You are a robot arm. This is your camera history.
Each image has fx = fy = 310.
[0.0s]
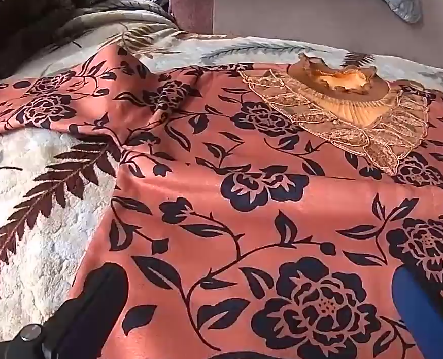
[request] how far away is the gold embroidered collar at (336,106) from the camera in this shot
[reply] Around 0.356 meters
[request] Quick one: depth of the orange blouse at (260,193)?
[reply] Around 0.225 meters
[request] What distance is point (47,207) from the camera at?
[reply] Around 0.213 meters
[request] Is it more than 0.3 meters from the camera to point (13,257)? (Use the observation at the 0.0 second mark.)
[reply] No
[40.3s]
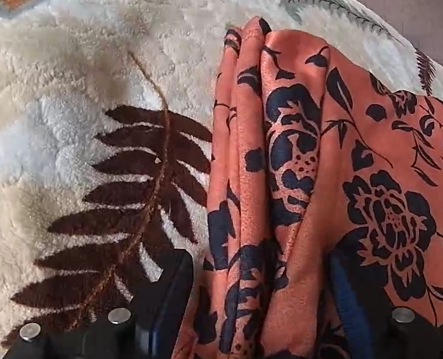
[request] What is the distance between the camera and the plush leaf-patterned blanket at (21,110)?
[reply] Around 0.104 meters
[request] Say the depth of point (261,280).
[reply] Around 0.099 meters
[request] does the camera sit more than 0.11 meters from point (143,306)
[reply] No
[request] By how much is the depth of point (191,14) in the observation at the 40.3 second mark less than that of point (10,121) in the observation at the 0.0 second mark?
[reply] 0.063 meters
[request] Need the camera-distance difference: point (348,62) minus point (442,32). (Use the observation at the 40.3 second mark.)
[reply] Around -0.252 meters
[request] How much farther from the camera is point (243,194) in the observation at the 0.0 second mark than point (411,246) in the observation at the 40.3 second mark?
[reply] 0.092 meters
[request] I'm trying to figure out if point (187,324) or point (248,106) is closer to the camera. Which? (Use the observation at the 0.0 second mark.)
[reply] Point (187,324)
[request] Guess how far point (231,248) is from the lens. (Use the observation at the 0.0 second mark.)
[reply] Around 0.194 meters
